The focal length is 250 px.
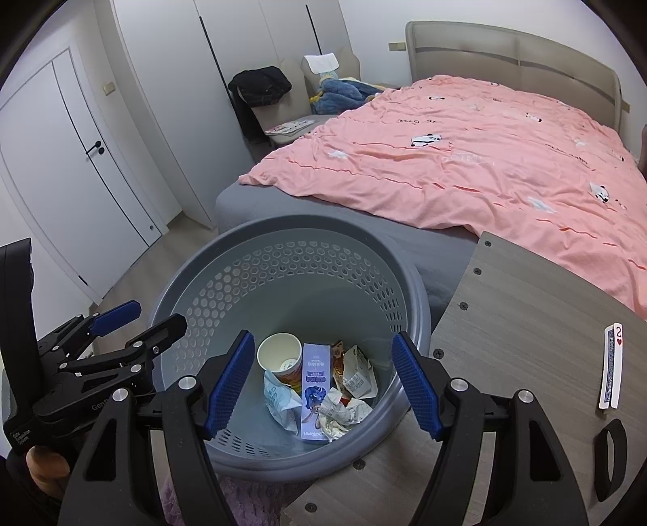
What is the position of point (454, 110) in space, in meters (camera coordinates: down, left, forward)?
(-0.690, -0.559, 0.789)

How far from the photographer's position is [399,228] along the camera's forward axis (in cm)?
44.8

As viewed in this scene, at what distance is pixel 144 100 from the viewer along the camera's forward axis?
0.846 metres

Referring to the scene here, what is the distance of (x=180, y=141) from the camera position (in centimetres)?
114.4

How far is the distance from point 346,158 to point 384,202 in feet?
0.754

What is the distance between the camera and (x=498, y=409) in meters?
0.066

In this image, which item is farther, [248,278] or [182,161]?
[182,161]

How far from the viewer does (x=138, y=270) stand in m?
1.544

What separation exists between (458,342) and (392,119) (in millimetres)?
947

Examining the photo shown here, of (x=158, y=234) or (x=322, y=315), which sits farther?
(x=158, y=234)

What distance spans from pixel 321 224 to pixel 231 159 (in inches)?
59.65

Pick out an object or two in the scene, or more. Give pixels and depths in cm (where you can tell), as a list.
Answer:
- paper cup [279,352]: 36.6 cm
- grey perforated basket [283,225]: 27.8 cm
- playing card [613,364]
- wooden tabletop [526,324]: 15.2 cm
- blue box [313,389]: 33.9 cm
- pale wrapper [279,397]: 31.0 cm

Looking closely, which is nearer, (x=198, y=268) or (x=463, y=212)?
(x=198, y=268)

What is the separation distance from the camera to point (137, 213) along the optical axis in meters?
1.511

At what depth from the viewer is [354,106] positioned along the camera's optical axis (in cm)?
118.6

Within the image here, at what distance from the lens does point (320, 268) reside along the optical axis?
1.014 ft

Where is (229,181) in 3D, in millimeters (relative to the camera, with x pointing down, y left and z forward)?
(-612, 639, 1521)

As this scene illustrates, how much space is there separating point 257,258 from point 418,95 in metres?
1.375
